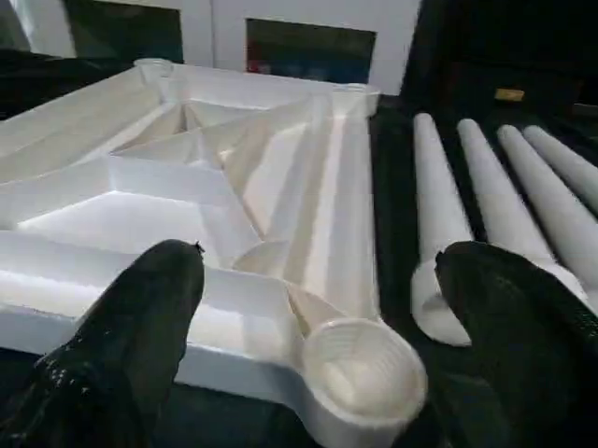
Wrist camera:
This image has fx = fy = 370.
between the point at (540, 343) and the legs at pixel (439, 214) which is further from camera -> The legs at pixel (439, 214)
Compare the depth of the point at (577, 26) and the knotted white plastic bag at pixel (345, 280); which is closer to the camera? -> No knotted white plastic bag in this image
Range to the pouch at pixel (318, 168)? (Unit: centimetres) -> Not found
